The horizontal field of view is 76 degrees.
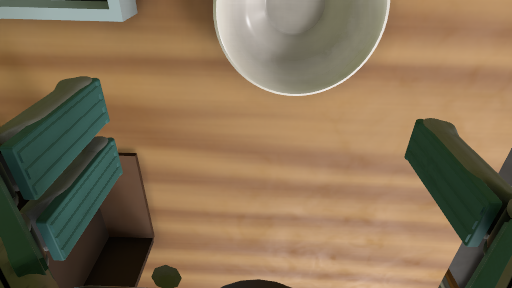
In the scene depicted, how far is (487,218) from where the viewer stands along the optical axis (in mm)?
90

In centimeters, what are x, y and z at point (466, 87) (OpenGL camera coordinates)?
(16.4, 4.4, -25.4)

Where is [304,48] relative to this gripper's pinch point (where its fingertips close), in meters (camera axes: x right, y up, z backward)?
(0.032, 0.063, -0.097)

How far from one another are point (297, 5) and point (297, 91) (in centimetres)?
6.0

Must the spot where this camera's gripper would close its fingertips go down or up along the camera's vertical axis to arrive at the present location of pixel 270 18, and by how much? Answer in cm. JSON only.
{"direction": "up", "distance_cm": 8.2}

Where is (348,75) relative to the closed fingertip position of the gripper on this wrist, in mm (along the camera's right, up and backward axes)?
(56, 38, -71)

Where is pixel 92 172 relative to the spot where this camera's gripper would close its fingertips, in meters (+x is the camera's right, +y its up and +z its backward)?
(-0.061, -0.015, 0.014)

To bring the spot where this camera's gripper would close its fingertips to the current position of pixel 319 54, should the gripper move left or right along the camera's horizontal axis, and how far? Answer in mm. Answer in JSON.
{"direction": "right", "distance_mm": 42}

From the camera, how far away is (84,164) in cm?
11.8

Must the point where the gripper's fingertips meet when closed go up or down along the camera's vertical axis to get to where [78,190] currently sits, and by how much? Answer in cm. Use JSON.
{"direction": "down", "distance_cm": 2.0}

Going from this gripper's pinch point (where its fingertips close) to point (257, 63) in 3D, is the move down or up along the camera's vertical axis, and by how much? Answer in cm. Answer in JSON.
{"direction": "up", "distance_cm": 5.0}

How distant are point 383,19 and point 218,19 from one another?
0.310ft

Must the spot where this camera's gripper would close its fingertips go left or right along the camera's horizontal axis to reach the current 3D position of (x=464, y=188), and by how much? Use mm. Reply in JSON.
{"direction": "right", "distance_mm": 60}

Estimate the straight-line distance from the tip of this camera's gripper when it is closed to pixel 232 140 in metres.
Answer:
0.155

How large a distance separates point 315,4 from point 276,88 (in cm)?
6.4

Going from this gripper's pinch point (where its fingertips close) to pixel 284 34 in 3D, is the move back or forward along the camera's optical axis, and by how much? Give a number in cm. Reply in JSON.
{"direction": "forward", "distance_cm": 9.6}

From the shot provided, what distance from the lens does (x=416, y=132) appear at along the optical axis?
0.125 meters

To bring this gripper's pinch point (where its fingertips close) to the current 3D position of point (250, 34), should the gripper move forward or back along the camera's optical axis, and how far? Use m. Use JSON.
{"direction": "forward", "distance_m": 0.089}

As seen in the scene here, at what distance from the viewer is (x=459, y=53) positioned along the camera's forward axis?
0.240m

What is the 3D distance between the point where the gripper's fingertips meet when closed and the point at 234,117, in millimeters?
144
